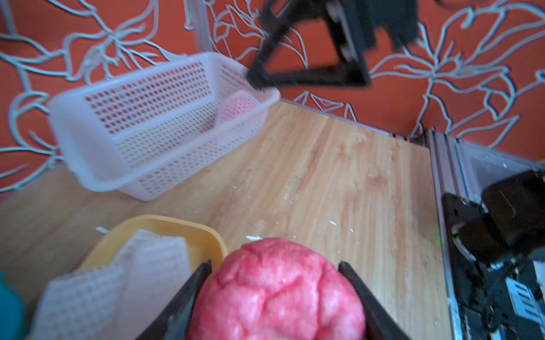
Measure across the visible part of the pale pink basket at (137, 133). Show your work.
True size ≈ 24.3 cm
Opposite edges: (152, 67), (185, 178)
Size in the image = √((185 − 152)² + (178 − 67)²) = 116 px
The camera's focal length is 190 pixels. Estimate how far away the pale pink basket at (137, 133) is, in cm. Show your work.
Depth = focal length × true size ÷ size in the image = 190 × 24.3 ÷ 116 = 39.8 cm
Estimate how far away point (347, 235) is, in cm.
32.9
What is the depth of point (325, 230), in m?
0.333
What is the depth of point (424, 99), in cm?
49.4
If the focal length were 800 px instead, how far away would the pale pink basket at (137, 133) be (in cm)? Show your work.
Depth = focal length × true size ÷ size in the image = 800 × 24.3 ÷ 116 = 167.6 cm
